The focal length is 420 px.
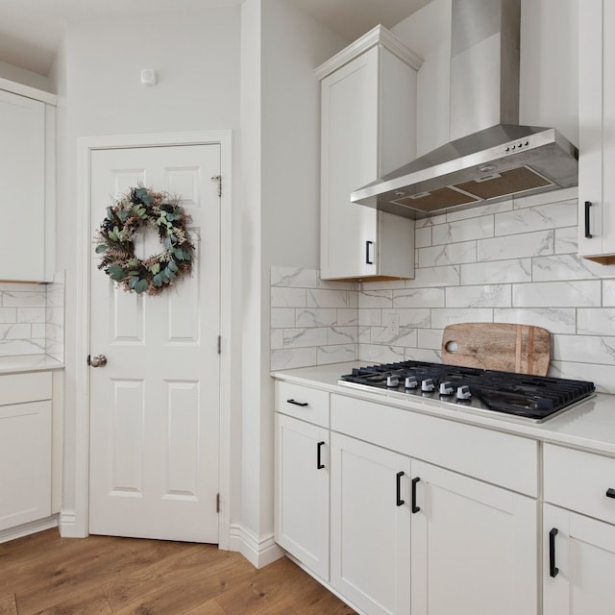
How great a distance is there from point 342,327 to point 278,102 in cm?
127

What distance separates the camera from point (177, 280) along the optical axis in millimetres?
2262

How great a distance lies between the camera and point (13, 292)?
279 cm

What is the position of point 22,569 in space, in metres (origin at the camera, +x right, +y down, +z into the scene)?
(-1.40, 1.28, 2.04)

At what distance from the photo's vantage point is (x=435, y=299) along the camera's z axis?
7.07 ft

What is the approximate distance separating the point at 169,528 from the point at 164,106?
2.32m

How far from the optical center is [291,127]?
222 centimetres

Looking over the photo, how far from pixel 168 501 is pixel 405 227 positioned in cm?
196

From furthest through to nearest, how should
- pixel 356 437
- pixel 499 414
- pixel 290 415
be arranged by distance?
pixel 290 415 → pixel 356 437 → pixel 499 414

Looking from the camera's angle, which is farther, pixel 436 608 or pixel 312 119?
pixel 312 119

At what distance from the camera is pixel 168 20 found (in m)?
2.29

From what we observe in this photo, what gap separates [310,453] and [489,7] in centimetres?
205

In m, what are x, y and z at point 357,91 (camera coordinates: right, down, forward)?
(0.26, -1.10, 2.12)

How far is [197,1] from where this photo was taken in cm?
221

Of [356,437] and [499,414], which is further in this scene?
[356,437]

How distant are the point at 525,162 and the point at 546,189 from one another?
37 centimetres

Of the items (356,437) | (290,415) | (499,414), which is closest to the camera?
(499,414)

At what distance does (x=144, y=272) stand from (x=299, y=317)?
864 mm

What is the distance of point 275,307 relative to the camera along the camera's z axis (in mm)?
2139

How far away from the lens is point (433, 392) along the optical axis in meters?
1.48

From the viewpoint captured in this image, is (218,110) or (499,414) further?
(218,110)

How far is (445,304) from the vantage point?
2.11 m

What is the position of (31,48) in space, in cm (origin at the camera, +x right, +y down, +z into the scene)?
(-174, -163, 262)
